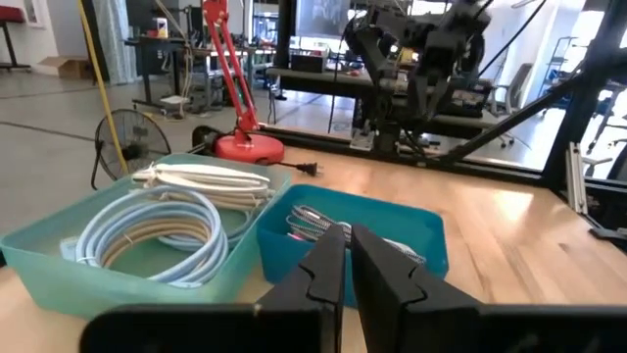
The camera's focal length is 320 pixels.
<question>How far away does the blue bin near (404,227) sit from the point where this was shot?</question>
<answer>about 14.7in</answer>
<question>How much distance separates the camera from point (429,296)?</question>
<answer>about 2.4in</answer>
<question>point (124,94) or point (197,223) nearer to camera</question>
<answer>point (197,223)</answer>
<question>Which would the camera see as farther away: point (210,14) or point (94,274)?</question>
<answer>point (210,14)</answer>
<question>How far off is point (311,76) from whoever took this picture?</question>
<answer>about 42.5in</answer>
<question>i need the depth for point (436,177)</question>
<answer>about 26.1in</answer>
